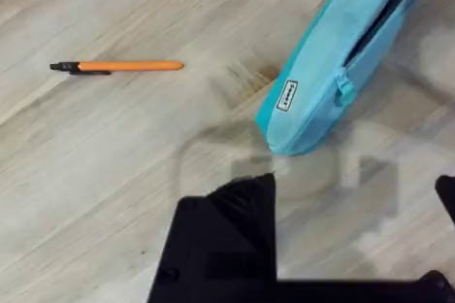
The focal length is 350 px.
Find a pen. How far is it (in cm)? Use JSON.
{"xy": [80, 67], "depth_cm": 39.3}
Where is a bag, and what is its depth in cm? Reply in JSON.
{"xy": [347, 41], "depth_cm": 31.3}
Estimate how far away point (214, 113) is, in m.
0.406
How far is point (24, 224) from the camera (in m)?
0.401
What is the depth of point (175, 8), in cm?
40.3
